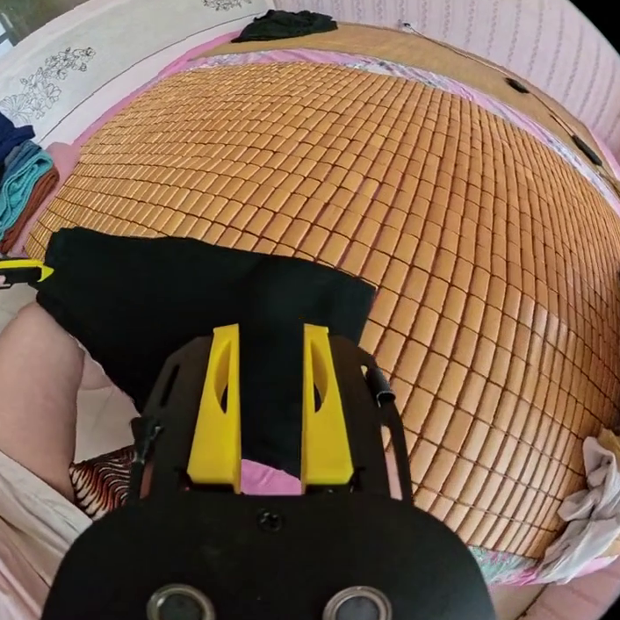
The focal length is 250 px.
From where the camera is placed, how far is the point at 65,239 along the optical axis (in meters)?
0.346

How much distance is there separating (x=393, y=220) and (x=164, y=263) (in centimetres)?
32.8

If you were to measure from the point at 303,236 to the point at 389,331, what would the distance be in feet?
0.556

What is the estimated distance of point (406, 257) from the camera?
0.304m

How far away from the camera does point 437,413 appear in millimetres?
238

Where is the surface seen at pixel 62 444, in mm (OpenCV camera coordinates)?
(-414, 226, 241)

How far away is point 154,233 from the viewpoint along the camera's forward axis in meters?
0.353

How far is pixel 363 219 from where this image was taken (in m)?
0.331

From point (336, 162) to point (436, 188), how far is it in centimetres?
16.7

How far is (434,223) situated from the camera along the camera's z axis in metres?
0.324

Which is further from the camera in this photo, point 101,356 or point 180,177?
point 180,177

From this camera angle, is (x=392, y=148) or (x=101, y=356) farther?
(x=392, y=148)

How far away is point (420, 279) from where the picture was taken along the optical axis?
0.294 metres

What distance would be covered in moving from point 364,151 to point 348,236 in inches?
7.77

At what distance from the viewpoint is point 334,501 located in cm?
4.6

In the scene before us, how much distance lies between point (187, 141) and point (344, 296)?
510 mm

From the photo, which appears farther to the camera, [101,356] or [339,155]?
[339,155]

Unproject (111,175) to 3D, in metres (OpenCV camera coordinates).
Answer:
(-0.469, -0.349, 0.434)

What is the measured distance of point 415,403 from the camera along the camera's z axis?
24.3 centimetres

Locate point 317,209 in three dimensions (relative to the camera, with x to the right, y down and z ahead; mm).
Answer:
(14, -145, 346)

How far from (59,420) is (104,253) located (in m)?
0.314
